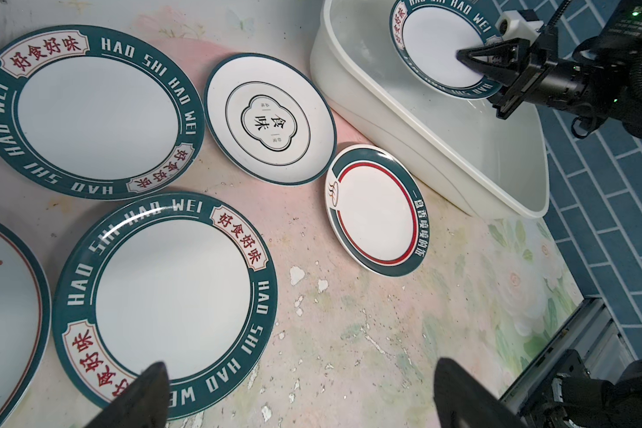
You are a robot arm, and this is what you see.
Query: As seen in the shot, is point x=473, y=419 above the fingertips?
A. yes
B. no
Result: B
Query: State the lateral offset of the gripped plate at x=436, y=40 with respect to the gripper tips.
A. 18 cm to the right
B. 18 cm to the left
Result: A
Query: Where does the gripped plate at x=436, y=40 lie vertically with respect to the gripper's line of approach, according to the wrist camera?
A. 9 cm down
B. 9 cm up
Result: B
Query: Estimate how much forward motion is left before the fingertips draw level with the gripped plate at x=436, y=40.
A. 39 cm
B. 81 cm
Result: A
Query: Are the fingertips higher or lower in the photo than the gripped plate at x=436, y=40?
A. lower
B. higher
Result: A
